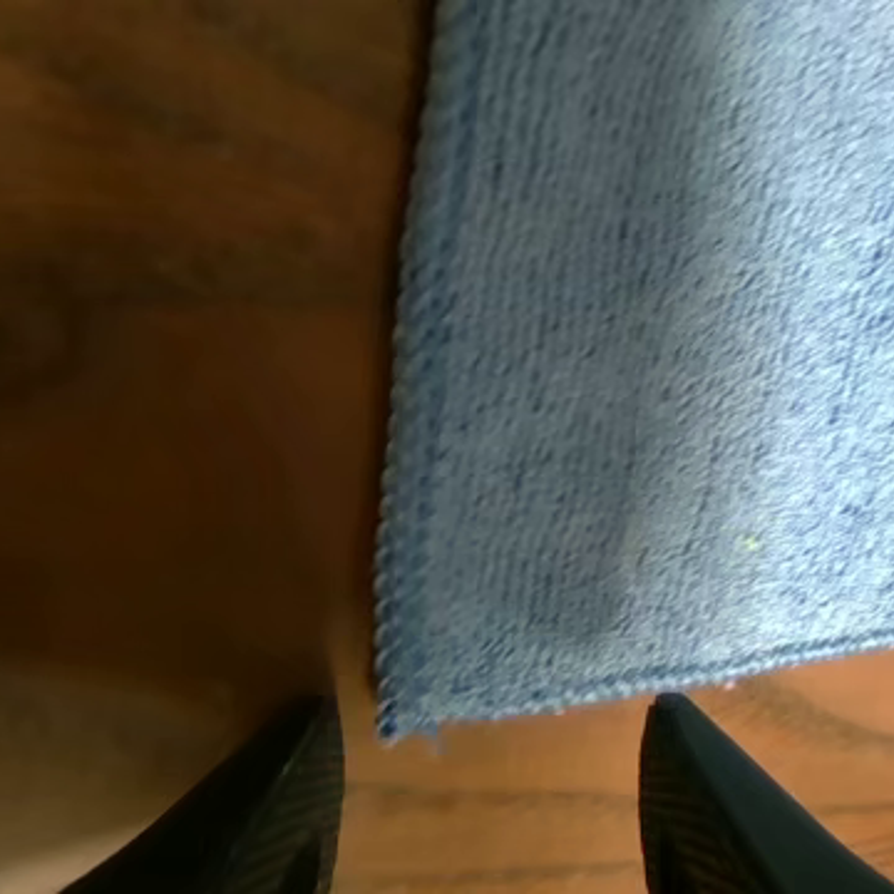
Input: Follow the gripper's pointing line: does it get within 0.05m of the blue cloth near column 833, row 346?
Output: no
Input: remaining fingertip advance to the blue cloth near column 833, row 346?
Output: approx. 4.2cm
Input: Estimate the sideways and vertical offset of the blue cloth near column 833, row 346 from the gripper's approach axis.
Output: right by 5.2cm; up by 3.4cm
